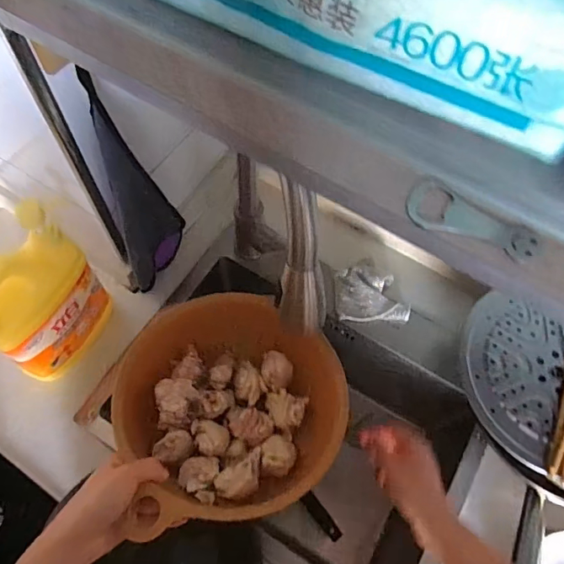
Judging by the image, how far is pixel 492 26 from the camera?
0.698 ft

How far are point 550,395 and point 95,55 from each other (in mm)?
601

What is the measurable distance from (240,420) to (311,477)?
0.11 m

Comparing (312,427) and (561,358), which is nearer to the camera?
(312,427)

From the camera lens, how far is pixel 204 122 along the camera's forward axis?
1.005 feet

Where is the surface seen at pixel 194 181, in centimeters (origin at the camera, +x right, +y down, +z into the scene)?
(-14.8, -16.9, 79.1)

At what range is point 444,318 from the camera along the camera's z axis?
73.6 centimetres

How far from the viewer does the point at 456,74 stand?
24.0cm

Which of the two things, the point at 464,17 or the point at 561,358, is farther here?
the point at 561,358

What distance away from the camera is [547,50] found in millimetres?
209

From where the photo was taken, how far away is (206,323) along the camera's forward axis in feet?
1.85

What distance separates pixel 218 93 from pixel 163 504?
0.34 m

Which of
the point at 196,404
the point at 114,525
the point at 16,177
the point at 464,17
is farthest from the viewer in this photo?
the point at 16,177

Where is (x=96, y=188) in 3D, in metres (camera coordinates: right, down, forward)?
(-0.224, -0.112, 0.567)

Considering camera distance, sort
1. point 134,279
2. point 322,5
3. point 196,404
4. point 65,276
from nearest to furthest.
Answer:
1. point 322,5
2. point 196,404
3. point 65,276
4. point 134,279

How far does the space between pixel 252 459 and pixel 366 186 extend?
31.8cm

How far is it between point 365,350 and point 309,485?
330 millimetres

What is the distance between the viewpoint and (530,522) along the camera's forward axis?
1.750ft

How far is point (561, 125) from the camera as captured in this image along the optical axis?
9.17 inches

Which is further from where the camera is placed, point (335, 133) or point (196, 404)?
point (196, 404)

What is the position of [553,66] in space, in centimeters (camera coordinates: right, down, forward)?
(12.3, -9.8, 21.3)

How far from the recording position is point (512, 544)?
52.2 centimetres

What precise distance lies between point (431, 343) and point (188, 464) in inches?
16.54
